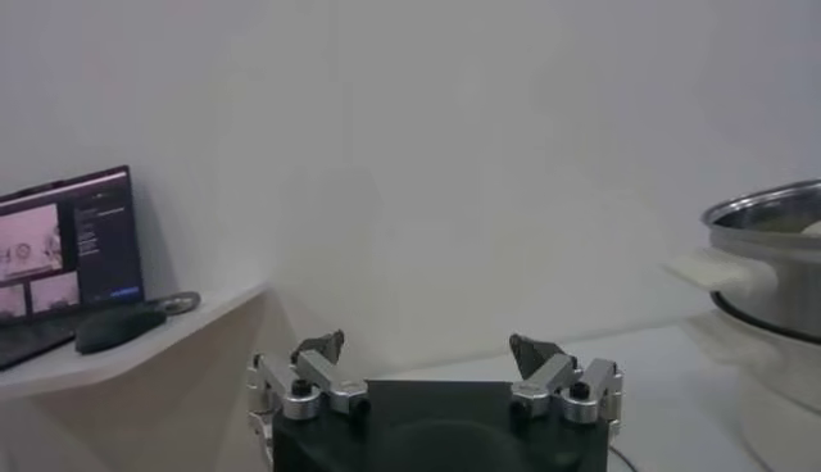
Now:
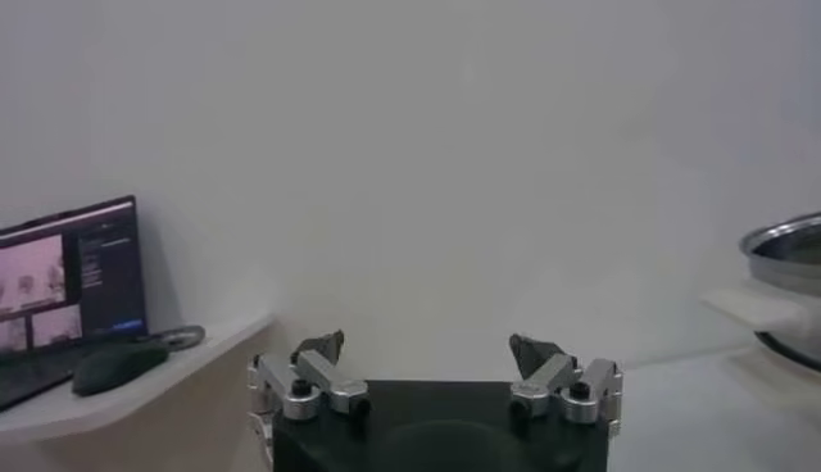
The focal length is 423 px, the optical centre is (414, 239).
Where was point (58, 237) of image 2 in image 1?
[53, 206]
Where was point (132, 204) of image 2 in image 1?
[126, 174]
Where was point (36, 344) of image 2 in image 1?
[35, 310]
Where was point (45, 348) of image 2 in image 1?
[44, 313]
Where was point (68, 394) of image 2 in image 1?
[71, 352]
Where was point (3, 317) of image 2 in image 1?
[2, 283]
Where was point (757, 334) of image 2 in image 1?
[713, 298]
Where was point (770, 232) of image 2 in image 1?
[731, 206]
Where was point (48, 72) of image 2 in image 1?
[36, 39]
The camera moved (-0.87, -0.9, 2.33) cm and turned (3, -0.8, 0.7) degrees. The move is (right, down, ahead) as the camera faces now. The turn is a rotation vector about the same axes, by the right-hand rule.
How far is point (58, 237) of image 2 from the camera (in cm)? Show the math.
Same point in image 1: (53, 206)
Lens distortion: small
Without the rotation = (53, 206) rotated by (-3, 0.8, -0.7) degrees = (64, 233)
Shift in x = 64 - 58 = 6 px, too small to triangulate
Depth by eye ≈ 77.5 cm
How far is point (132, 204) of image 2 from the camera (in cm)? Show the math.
Same point in image 1: (126, 174)
Lens distortion: small
Without the rotation = (126, 174) rotated by (-3, 0.8, -0.7) degrees = (136, 200)
Shift in x = 136 - 132 = 4 px, too small to triangulate
Depth by eye ≈ 75.2 cm
